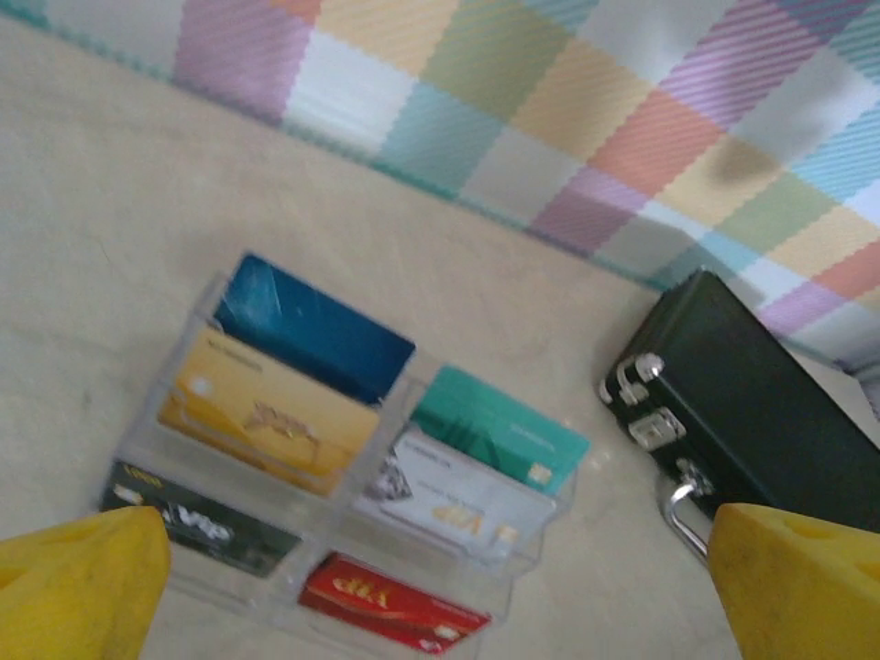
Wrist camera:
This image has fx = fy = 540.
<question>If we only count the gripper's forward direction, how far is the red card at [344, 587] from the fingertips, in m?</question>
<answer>0.11 m</answer>
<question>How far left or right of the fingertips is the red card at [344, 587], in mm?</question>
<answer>left: 42 mm</answer>
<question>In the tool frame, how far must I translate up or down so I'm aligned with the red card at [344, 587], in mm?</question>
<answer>down: 150 mm</answer>
